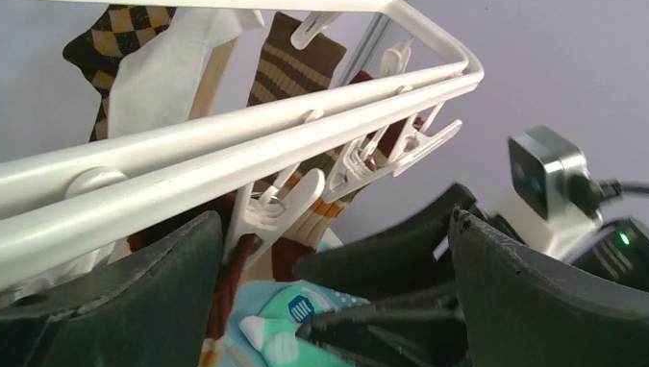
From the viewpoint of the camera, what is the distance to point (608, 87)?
63.4cm

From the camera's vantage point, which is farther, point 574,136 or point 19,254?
point 574,136

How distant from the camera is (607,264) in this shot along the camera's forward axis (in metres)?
0.240

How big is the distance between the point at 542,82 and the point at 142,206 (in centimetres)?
75.5

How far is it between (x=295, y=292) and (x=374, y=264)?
0.491 meters

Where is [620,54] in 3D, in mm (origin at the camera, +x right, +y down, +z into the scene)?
(466, -203, 621)

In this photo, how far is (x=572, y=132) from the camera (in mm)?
669

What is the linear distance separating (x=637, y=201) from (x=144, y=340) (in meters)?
0.747

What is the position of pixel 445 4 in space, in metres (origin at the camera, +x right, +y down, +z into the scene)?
(0.243, -0.359, 0.805)

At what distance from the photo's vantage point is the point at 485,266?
0.110 m

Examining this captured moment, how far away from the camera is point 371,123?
164 millimetres

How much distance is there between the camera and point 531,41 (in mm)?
703

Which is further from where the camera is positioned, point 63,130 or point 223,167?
point 63,130

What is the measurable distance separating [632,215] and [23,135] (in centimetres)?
92.2

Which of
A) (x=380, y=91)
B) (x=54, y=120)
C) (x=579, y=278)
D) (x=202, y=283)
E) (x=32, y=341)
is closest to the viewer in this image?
(x=32, y=341)

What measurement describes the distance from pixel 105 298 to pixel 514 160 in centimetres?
22.8

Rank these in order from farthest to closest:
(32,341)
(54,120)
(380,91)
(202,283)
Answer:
1. (54,120)
2. (380,91)
3. (202,283)
4. (32,341)

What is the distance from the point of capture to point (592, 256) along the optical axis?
246 mm

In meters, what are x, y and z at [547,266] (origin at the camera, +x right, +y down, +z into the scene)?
(0.051, 0.019, 0.092)

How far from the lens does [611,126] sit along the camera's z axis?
0.634m

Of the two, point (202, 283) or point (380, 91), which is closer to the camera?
point (202, 283)

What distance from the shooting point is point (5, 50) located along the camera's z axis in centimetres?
51.6

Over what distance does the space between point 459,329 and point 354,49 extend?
2.568ft
